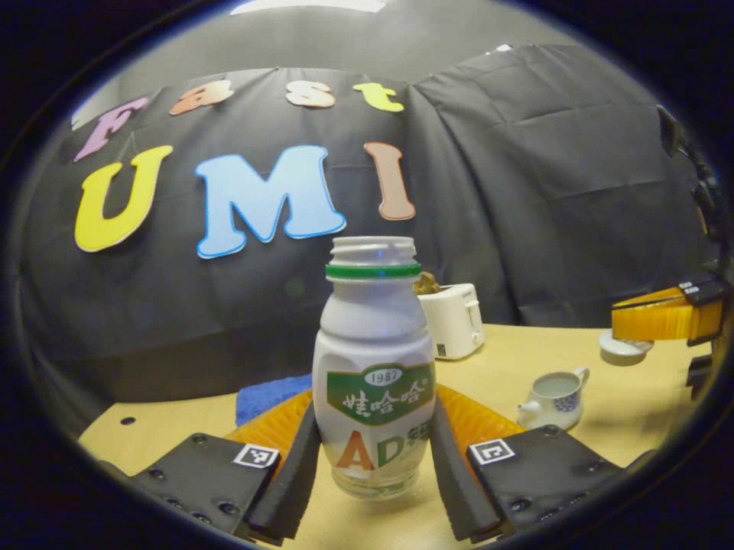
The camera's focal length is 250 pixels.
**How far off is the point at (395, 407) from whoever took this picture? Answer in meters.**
The distance from the camera to the point at (395, 407) is 0.088 m.

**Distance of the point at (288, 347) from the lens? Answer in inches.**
From the viewpoint of this photo, the point at (288, 347) is 22.3 in away.

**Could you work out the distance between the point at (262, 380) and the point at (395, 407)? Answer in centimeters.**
The Euclidean distance from the point at (262, 380) to the point at (395, 407) measures 57.0 cm.

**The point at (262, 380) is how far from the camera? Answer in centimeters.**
The distance between the lens and the point at (262, 380) is 52.9 cm.

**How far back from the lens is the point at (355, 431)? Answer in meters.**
The distance between the lens and the point at (355, 431) is 0.088 m.

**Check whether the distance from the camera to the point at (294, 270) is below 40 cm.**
no

